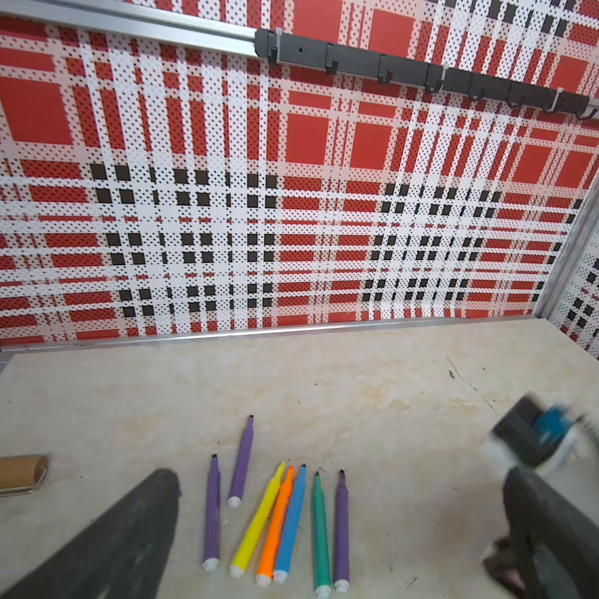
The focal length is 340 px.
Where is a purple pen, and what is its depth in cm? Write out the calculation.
Location: (239, 479)
Edge pixels: (233, 508), (252, 415)
Size in pixels = sqrt((252 - 233)^2 + (508 - 415)^2) = 95 px
Actual size: about 11.6 cm
Distance = focal length * actual size / size in pixels = 340 * 11.6 / 95 = 41.5 cm
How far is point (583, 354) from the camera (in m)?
0.762
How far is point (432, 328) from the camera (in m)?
0.758
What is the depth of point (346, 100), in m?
0.536
